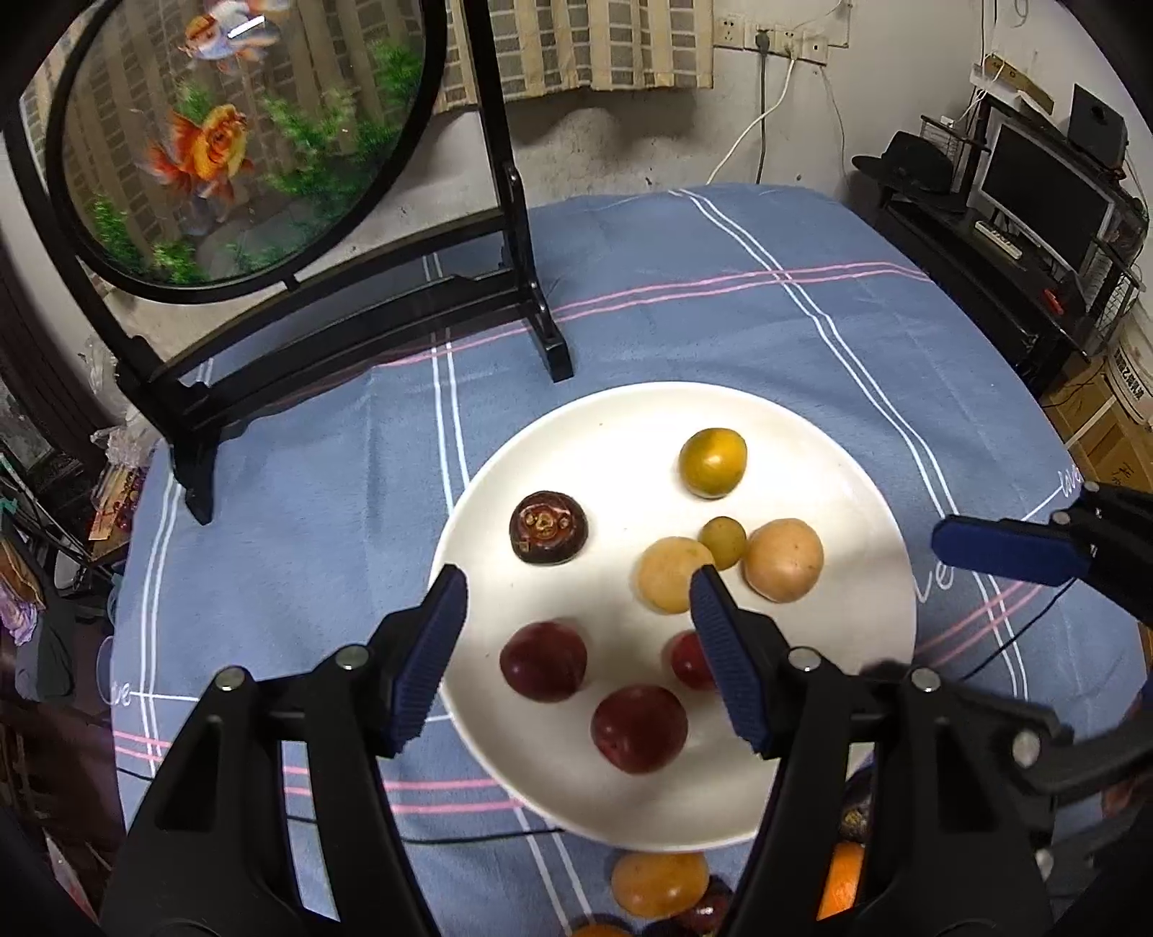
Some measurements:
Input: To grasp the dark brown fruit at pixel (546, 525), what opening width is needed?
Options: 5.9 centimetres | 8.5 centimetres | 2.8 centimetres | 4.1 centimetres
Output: 4.1 centimetres
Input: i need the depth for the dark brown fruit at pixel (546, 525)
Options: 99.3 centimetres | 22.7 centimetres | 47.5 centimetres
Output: 22.7 centimetres
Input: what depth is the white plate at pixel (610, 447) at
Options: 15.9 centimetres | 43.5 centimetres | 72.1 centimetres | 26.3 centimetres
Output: 26.3 centimetres
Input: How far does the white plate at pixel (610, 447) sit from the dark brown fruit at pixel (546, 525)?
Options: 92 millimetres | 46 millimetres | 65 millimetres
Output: 65 millimetres
